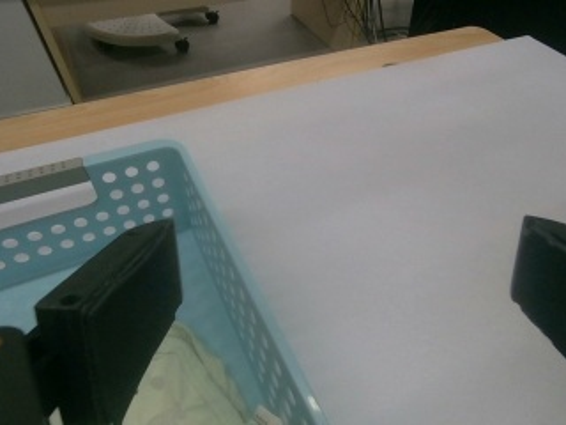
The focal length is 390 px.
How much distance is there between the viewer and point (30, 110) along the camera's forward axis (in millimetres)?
1321

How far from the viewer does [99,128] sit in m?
0.451

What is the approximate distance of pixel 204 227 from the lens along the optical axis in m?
0.260

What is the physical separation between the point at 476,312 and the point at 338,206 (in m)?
0.142

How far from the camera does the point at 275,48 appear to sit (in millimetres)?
1797

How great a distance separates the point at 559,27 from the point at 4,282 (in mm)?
1228

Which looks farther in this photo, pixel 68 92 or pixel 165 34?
pixel 165 34

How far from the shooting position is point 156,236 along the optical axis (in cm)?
8.1

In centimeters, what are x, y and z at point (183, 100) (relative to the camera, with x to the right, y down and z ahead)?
(-12.6, -14.2, 49.3)

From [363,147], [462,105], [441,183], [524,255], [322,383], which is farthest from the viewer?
[462,105]

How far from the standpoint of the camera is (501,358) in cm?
25.7

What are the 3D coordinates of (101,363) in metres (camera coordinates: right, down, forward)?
(-0.028, 0.024, 0.062)

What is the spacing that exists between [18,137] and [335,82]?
373mm

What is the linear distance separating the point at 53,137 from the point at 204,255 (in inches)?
10.55

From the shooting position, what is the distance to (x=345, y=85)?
488 millimetres

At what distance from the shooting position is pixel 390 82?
49.7 cm

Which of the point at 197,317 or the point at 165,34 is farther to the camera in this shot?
the point at 165,34
